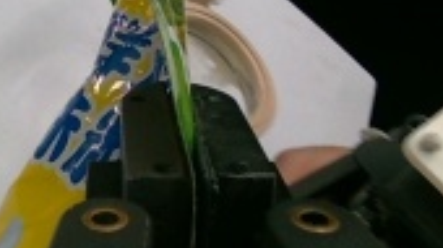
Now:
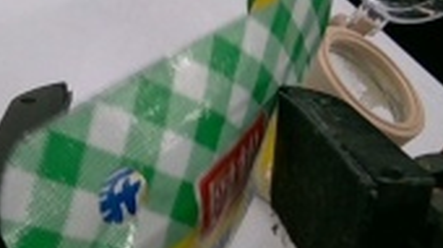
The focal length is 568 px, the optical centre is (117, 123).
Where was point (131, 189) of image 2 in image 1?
moved
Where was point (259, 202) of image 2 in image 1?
hidden
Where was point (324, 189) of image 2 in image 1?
on the gripper
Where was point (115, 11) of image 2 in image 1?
out of view
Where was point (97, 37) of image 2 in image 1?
out of view
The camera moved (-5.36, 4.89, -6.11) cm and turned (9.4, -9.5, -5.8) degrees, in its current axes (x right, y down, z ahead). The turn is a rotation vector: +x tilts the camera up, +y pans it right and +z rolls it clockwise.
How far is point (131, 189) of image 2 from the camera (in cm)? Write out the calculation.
In image 1: it moved, so can't triangulate
Depth by eye ≈ 8.0 cm
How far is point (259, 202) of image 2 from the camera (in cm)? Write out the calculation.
In image 1: hidden, so can't triangulate
Depth by eye ≈ 35.6 cm
